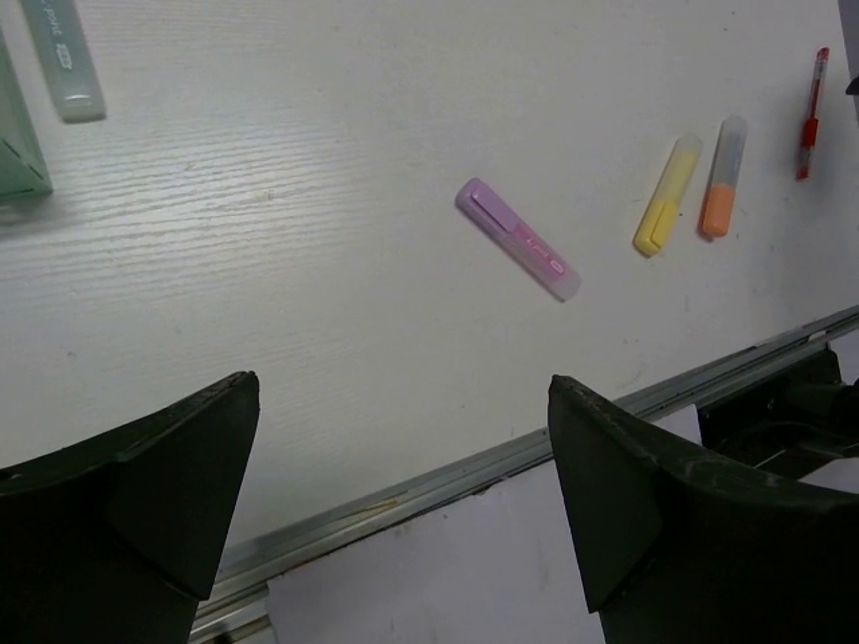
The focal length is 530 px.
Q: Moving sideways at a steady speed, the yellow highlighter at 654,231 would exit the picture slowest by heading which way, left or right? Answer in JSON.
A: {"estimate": "left"}
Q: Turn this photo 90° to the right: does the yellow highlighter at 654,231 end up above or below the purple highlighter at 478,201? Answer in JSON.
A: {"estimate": "below"}
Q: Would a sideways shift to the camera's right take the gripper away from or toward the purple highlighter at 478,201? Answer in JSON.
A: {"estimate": "toward"}
